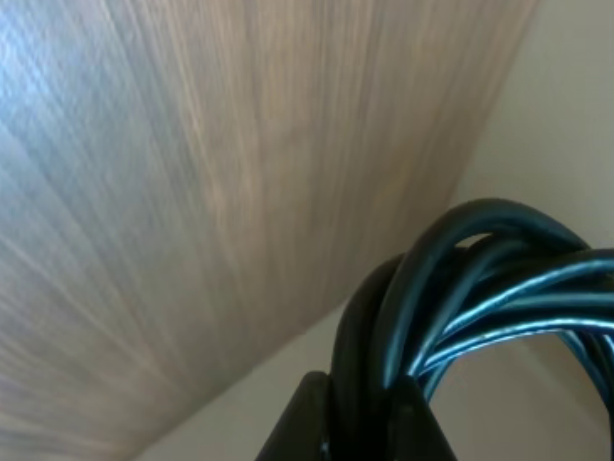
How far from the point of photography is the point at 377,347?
9.3 cm

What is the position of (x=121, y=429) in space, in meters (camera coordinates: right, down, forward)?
(-0.233, 0.253, 0.729)

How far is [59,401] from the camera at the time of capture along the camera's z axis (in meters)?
0.543

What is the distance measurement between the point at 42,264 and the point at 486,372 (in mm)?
764

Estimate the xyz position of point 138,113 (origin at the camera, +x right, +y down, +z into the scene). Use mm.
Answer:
(-94, -66, 316)

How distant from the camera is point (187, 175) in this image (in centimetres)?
39.1

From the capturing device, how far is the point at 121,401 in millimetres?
649

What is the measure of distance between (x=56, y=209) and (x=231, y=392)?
636 mm

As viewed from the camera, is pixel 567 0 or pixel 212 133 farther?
pixel 567 0

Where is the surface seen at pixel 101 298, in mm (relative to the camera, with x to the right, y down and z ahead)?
(-160, 53, 448)

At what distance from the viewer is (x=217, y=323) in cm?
65.5

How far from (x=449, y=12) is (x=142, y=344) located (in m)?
0.425

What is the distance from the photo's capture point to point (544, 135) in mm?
630

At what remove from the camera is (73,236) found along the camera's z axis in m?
0.366

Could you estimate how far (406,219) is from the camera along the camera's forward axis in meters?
0.823

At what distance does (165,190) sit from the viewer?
1.278 ft

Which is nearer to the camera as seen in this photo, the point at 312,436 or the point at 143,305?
the point at 312,436

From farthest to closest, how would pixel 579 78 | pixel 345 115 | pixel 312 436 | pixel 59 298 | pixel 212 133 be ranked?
pixel 579 78
pixel 345 115
pixel 59 298
pixel 212 133
pixel 312 436

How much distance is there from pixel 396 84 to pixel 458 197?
444 mm

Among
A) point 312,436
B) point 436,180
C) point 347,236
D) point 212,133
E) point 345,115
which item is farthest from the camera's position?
point 436,180

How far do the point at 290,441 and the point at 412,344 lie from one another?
37 millimetres

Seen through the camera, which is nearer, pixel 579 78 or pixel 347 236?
pixel 579 78

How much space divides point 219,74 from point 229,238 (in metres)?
0.202
